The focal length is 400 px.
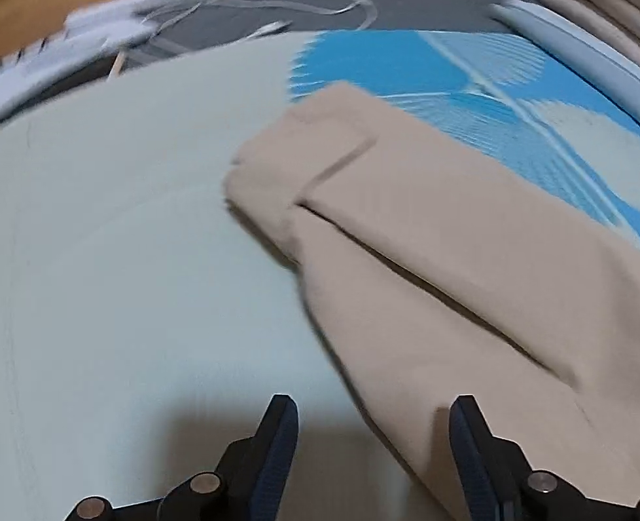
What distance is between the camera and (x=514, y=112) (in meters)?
0.248

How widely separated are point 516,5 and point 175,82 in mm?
389

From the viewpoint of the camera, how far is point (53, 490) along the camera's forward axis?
4.03 inches

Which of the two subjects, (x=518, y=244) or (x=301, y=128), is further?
(x=301, y=128)

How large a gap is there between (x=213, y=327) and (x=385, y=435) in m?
0.072

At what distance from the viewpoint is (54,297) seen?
0.487ft

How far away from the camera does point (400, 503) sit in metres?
0.107

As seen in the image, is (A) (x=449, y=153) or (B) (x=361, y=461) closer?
(B) (x=361, y=461)

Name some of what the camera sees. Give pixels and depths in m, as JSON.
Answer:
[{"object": "bed", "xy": [49, 282], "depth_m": 0.152}, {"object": "sleeve cuff", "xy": [284, 164], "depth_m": 0.176}]

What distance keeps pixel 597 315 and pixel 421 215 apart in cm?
8.4

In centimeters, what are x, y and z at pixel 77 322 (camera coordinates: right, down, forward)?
(-10.0, 2.2, 14.2)

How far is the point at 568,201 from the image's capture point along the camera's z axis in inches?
7.66

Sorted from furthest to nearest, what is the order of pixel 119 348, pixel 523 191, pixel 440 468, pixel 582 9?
pixel 582 9
pixel 523 191
pixel 119 348
pixel 440 468

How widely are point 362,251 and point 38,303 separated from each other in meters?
0.143

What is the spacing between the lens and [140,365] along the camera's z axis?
0.133m

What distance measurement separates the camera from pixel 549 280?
0.141 metres

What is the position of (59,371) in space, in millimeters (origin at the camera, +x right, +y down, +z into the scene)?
(-103, 39, 129)

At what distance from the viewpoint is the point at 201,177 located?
190mm
